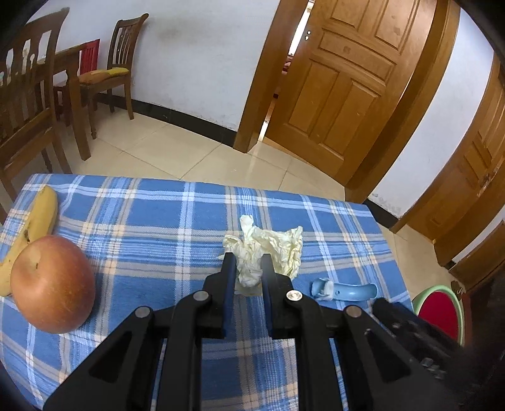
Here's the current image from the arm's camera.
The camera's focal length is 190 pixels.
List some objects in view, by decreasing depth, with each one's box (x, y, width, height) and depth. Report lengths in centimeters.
- blue plastic object: [311, 278, 66, 24]; 16.3 cm
- crumpled white paper: [223, 215, 80, 72]; 12.7 cm

